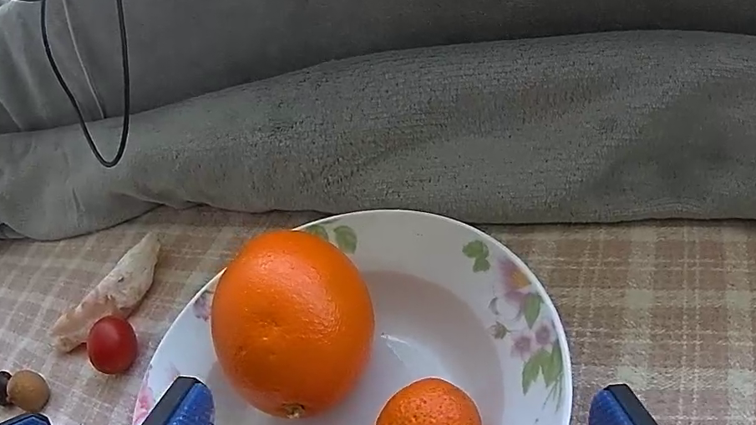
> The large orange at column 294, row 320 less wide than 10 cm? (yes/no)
yes
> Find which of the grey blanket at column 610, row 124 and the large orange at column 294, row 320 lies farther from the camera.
the grey blanket
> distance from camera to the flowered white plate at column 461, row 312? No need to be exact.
21 cm
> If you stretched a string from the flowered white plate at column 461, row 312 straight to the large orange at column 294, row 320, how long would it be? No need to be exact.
7 cm
